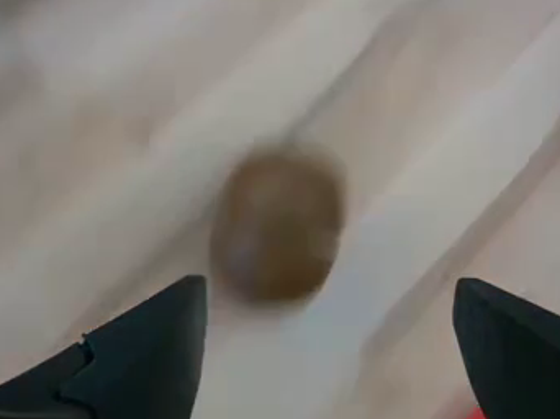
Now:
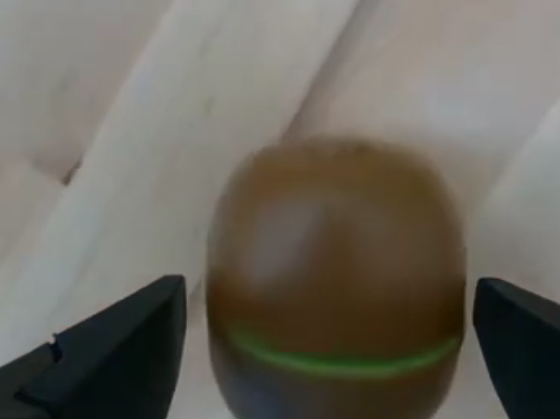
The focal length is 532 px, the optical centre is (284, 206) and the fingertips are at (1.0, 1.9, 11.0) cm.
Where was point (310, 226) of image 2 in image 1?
[266, 218]
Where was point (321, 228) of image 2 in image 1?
[273, 219]
